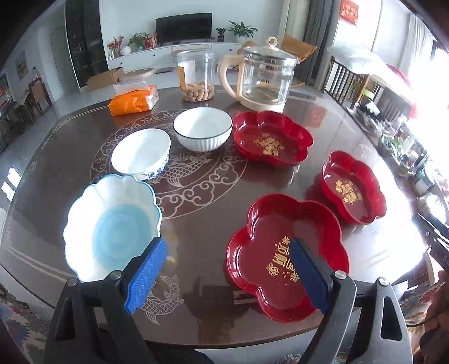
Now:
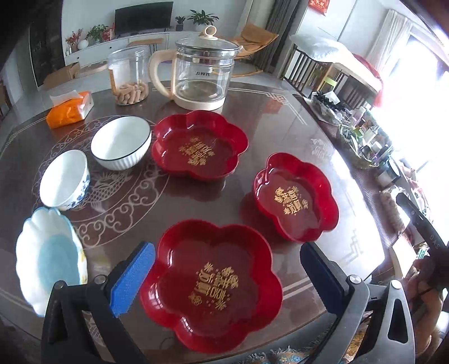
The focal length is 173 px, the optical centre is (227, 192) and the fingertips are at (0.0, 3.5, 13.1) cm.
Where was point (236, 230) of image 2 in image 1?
[314, 206]
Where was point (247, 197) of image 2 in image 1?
[310, 188]
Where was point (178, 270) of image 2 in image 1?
[259, 242]
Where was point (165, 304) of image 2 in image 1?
[244, 274]
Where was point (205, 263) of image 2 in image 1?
[283, 236]
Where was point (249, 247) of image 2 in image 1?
[321, 225]
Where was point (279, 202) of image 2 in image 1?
[339, 192]
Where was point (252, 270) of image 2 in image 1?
[321, 247]
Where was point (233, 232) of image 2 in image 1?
[311, 209]
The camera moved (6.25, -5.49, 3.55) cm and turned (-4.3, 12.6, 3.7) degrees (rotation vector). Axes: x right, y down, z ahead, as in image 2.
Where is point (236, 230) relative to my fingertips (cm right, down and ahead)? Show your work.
In image 1: (314, 206)
Lens distortion: small
Without the rotation = (314, 206) rotated by (4.3, -12.6, -3.7) degrees = (271, 188)
Parallax in y = 188 − 230 = -42 px
Pixels from centre = 188 − 192 = -4 px
Depth = (focal length × move down − pixels from centre × move ahead) ÷ parallax = (173 × (-5.49) − (-4) × 3.55) ÷ (-42) = (-949.77 − (-14.2)) ÷ (-42) = -935.57 ÷ (-42) = 22.3 cm
Right of the camera = (x − centre x) × depth ÷ focal length = (236 − 227) × 22.3 ÷ 173 = 1.2 cm
Down from the camera = (y − centre y) × depth ÷ focal length = (230 − 192) × 22.3 ÷ 173 = 4.9 cm
Offset = (right, down, depth) − fingertips = (1.2, 4.9, 22.3) − (0.0, 3.5, 13.1) = (1.2, 1.4, 9.2) cm
Between the fingers? no
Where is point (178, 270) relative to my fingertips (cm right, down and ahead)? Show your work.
In image 1: (259, 242)
Lens distortion: too large to triangulate
Estimated depth ≈ 21.1 cm
Right of the camera ≈ -6.6 cm
Down from the camera ≈ 10.6 cm
Offset = (right, down, depth) − fingertips = (-6.6, 10.6, 21.1) − (0.0, 3.5, 13.1) = (-6.6, 7.1, 8.0) cm
Between the fingers? no
